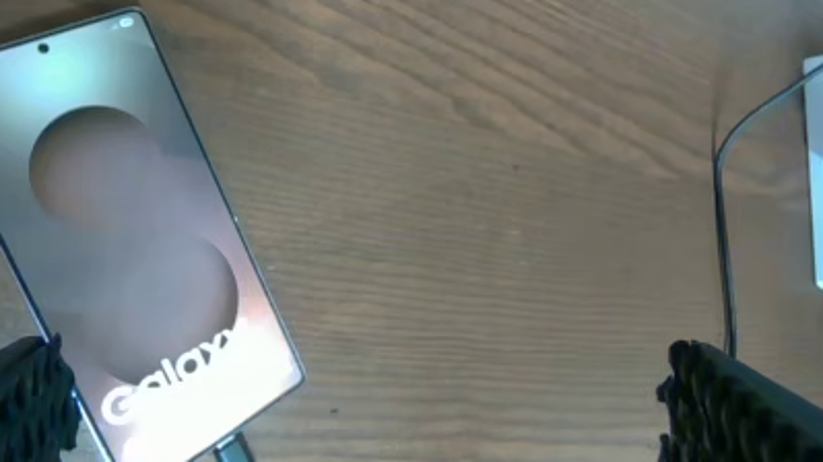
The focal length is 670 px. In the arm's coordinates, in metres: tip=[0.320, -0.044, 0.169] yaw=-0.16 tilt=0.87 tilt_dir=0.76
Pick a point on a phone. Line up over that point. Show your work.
Phone: at (60, 110)
Going straight down, the gripper lands at: (89, 314)
Offset right in the picture ≈ -0.016 m
Offset up in the picture ≈ 0.070 m
Picture right, in the arm's axes = (cos(yaw), sin(yaw)) = (cos(-0.16), sin(-0.16)) = (0.987, -0.159)
Picture up, in the arm's axes = (-sin(yaw), cos(yaw)) = (0.159, 0.987)
Move = offset right * picture right + offset up * picture up = -0.016 * (0.987, -0.159) + 0.070 * (0.159, 0.987) = (-0.005, 0.072) m
Target = tip + move = (0.320, -0.044) + (-0.005, 0.072) = (0.315, 0.028) m
Length of the move = sqrt((-0.005)^2 + 0.072^2) = 0.072 m
Lined up before moving (within 0.02 m)? 0.072 >= 0.02, so no
